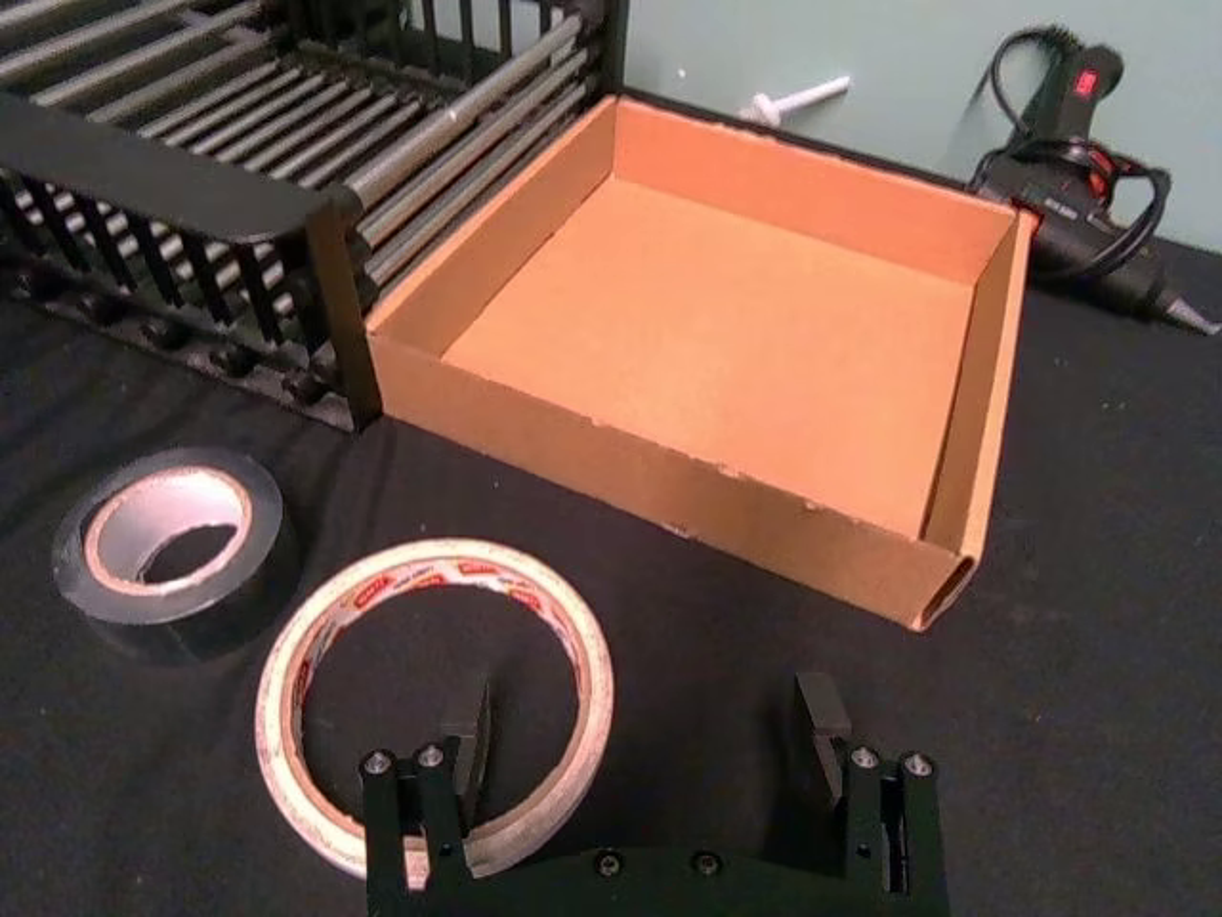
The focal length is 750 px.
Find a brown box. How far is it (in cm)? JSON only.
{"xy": [739, 335], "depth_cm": 31.2}
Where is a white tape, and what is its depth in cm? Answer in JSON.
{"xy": [447, 562], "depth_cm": 22.6}
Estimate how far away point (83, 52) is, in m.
0.327
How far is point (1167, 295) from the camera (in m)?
0.327
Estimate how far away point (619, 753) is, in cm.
19.8
